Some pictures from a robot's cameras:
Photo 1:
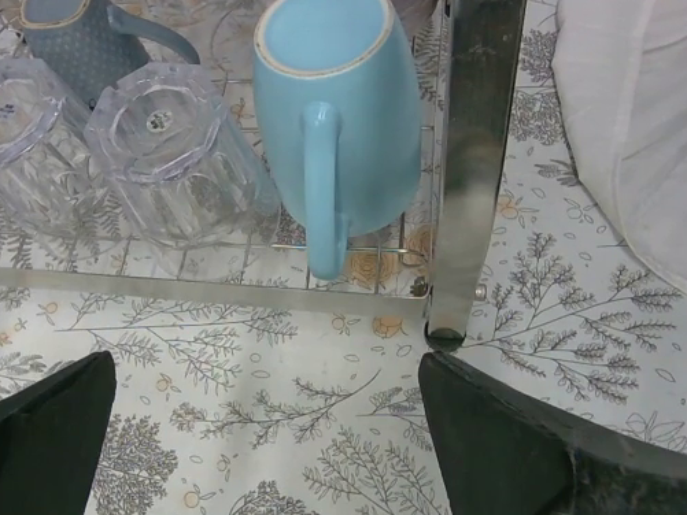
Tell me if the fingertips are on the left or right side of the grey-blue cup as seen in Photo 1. Right
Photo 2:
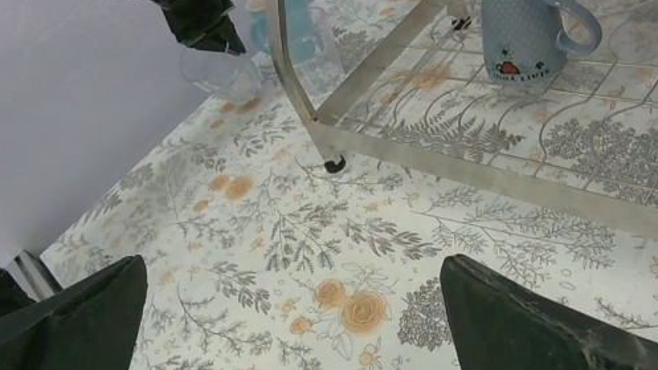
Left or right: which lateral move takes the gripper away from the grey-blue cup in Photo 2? Left
